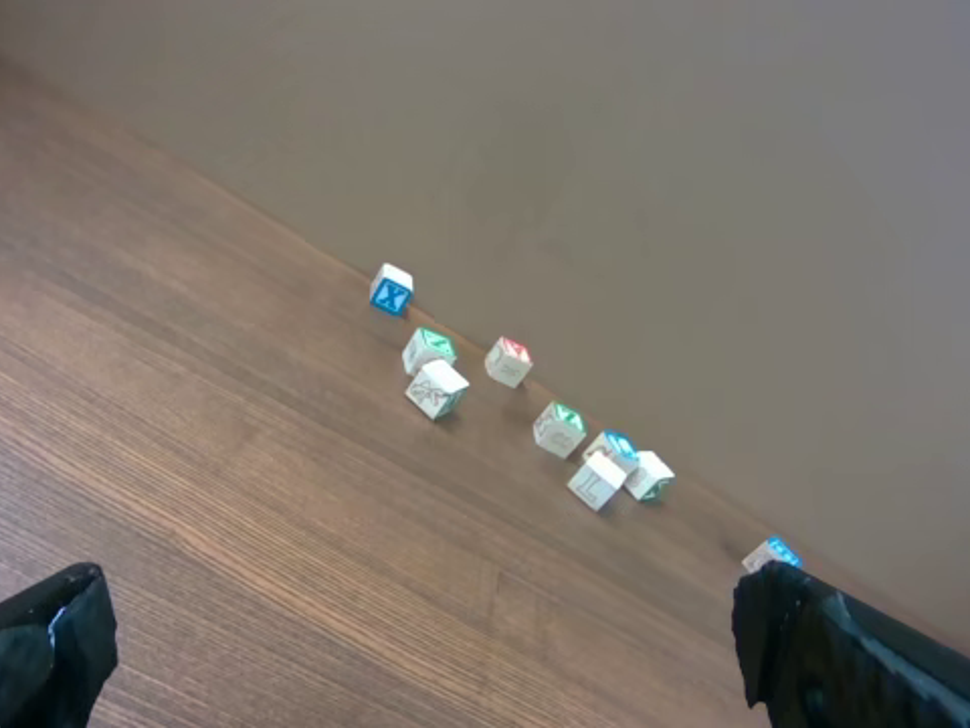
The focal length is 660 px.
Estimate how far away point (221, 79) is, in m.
0.583
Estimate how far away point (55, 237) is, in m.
0.419
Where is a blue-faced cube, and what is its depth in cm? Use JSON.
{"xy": [391, 284], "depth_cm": 58.4}
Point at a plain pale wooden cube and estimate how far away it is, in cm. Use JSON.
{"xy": [599, 478], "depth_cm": 50.3}
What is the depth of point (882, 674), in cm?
6.8
